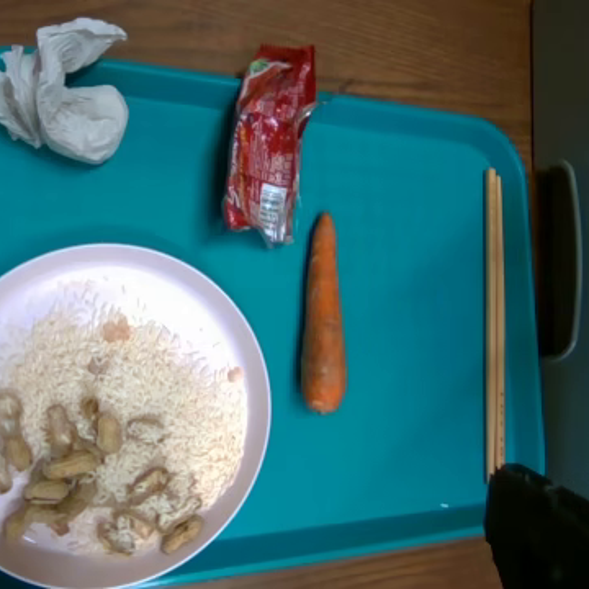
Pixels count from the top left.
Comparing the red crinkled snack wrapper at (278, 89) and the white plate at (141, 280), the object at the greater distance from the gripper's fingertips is the red crinkled snack wrapper.
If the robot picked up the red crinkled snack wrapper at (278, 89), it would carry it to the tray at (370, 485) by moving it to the right in the frame.
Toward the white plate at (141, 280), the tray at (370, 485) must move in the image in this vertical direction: up.
